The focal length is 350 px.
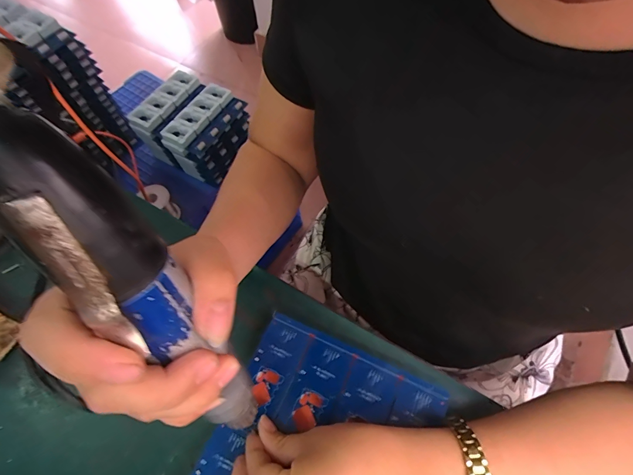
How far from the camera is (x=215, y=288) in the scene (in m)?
0.158

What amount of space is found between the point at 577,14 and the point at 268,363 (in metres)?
0.290

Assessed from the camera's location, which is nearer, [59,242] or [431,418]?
[59,242]

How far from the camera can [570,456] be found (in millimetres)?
223

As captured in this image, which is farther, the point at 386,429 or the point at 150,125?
the point at 150,125

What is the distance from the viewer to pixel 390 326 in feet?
1.176

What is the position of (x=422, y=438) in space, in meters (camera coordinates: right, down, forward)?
(0.070, 0.132, 0.229)

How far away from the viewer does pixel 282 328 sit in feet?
1.011

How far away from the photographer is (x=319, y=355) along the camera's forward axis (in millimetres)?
298

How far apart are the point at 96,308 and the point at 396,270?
0.220 meters

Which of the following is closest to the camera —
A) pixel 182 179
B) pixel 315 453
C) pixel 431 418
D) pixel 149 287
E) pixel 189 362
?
pixel 149 287

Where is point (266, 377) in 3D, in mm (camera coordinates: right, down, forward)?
(-42, 117, 289)

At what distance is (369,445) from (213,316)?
0.141m

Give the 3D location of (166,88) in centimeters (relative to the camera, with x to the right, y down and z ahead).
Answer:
(-32.5, -32.2, 75.3)

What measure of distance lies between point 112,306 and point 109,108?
2.654 ft

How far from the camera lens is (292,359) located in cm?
29.6

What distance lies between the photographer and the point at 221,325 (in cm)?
15.7

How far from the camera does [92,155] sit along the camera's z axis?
790 millimetres

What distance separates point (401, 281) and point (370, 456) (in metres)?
0.131

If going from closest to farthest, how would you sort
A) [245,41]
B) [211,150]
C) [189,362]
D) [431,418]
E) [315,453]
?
[189,362] < [315,453] < [431,418] < [211,150] < [245,41]

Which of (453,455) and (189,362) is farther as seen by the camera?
(453,455)

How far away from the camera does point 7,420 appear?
29.7cm

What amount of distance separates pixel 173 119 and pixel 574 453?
0.768 meters
